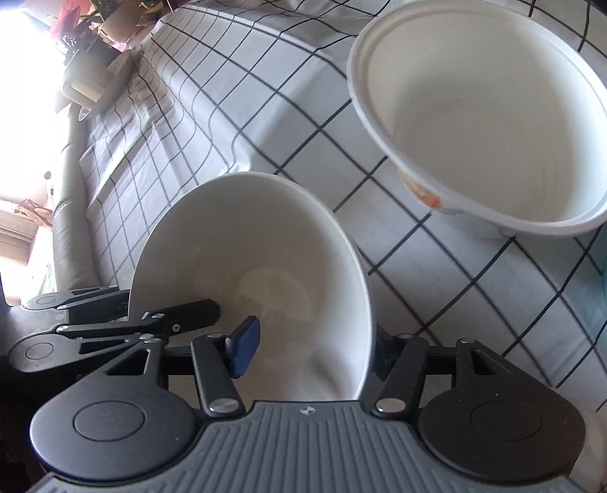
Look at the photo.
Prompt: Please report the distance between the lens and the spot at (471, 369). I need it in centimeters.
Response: Roughly 6.6 centimeters from the viewpoint.

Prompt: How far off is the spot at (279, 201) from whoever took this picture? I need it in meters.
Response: Roughly 0.122 meters from the viewpoint.

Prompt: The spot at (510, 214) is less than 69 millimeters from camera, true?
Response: No.

